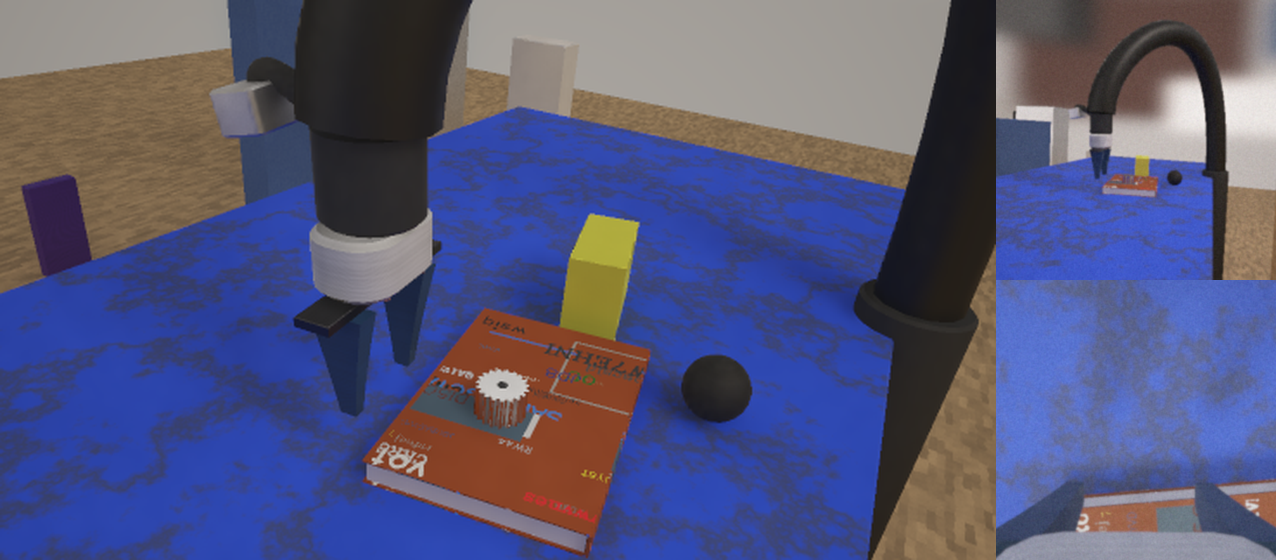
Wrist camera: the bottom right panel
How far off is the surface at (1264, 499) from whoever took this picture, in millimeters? 167 millimeters
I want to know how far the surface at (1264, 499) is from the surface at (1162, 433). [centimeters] 5.8 centimeters
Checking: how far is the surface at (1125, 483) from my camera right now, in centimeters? 18.0 centimeters
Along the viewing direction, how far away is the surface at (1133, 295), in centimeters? 16.1 centimeters
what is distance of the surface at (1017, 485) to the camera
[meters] 0.179 meters
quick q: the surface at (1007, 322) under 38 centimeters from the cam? yes
